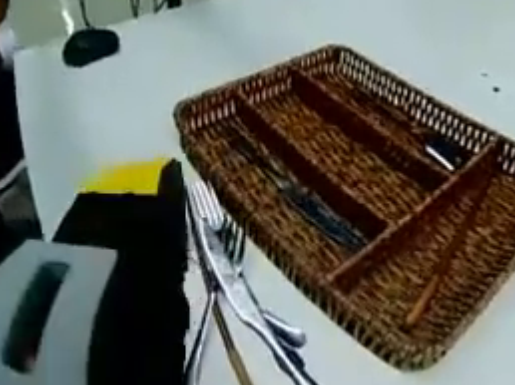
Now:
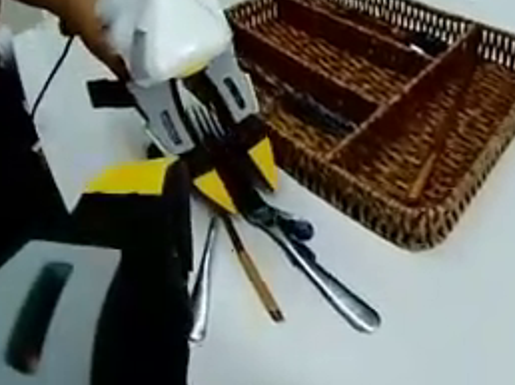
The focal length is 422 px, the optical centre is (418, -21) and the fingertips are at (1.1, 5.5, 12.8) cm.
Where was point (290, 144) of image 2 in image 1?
[290, 257]
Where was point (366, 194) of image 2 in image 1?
[364, 322]
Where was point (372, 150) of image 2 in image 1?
[374, 264]
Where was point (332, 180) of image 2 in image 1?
[331, 299]
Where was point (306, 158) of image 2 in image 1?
[305, 274]
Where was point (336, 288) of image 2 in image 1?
out of view
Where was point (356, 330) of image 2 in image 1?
out of view
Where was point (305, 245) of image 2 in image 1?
[295, 352]
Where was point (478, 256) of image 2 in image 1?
[474, 382]
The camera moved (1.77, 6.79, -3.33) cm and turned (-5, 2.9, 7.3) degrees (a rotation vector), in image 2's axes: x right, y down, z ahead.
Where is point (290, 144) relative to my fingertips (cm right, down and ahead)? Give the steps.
Same point in image 1: (290, 257)
Lens distortion: too large to triangulate
Depth ~ 30.7 cm
Right of the camera ~ -10.2 cm
Down from the camera ~ 13.2 cm
From the fingertips = (right, down, depth) - fingertips = (-10.2, 13.2, 30.7) - (1.1, 5.5, 12.8) = (-11.3, 7.7, 17.9) cm
If I closed now, would that point be between the fingertips? no
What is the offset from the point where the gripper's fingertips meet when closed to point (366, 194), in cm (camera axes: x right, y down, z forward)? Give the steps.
Same point in image 1: (364, 322)
Lens distortion: too large to triangulate
Depth ~ 26.8 cm
Right of the camera ~ -3.7 cm
Down from the camera ~ 15.2 cm
From the fingertips = (right, down, depth) - fingertips = (-3.7, 15.2, 26.8) - (1.1, 5.5, 12.8) = (-4.8, 9.7, 14.0) cm
If I closed now, would that point be between the fingertips? no
